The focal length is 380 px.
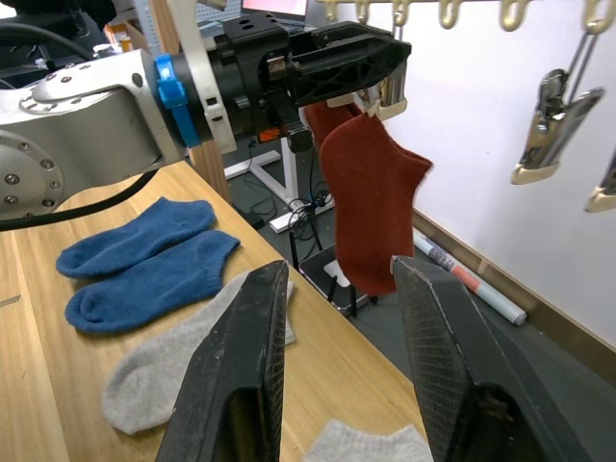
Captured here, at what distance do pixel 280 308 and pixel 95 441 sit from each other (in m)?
0.295

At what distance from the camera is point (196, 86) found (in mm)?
192

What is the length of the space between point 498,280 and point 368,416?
95.7cm

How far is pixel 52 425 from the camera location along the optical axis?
0.294 metres

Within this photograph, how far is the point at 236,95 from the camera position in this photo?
0.200 metres

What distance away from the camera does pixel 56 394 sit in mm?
314

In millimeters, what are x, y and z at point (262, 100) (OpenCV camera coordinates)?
(-26, -71, 204)

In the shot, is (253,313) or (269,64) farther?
(269,64)

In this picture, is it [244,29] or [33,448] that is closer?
[244,29]

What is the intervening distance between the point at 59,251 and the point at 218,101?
1.225ft

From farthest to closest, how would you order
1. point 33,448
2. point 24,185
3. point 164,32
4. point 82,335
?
point 164,32 > point 82,335 > point 33,448 > point 24,185

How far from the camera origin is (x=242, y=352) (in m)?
0.065

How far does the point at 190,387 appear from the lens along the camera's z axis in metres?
0.062

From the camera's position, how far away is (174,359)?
322 mm

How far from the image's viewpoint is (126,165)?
20.1cm

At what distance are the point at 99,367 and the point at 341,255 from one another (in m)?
0.243

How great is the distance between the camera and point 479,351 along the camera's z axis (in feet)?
0.205

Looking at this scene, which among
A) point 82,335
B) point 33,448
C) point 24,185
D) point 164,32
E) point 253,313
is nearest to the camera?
point 253,313

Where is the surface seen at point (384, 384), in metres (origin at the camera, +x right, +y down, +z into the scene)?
(0.061, 0.126, 0.306)

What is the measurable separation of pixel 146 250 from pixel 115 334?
4.11 inches

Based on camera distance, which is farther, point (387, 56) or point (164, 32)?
point (164, 32)

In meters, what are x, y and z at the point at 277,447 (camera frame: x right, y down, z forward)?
(-0.007, 0.043, 0.075)

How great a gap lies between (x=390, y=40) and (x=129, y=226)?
39.6cm
